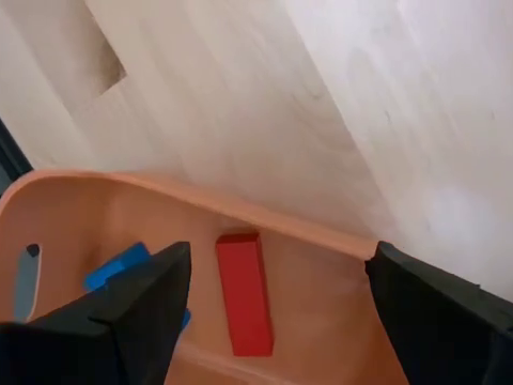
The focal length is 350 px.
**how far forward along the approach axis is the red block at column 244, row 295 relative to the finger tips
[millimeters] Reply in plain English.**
Along the gripper's pointing direction, the red block at column 244, row 295 lies ahead of the fingertips by 76 millimeters.

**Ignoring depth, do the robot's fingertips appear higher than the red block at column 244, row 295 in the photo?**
Yes.

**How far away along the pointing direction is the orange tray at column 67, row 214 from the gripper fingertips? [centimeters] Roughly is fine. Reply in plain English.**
Depth-wise, along the approach, the orange tray at column 67, row 214 lies in front of the fingers by 7 centimeters.

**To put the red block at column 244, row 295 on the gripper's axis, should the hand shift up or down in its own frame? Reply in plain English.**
In gripper coordinates, pointing straight at the red block at column 244, row 295 requires the gripper to move down.

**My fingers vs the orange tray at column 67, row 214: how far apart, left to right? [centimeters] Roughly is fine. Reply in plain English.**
To be in line with the orange tray at column 67, row 214, the fingertips should slide 11 centimeters to the left.

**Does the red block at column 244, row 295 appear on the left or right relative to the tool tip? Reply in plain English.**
The side of the gripper that the red block at column 244, row 295 is on is the left.

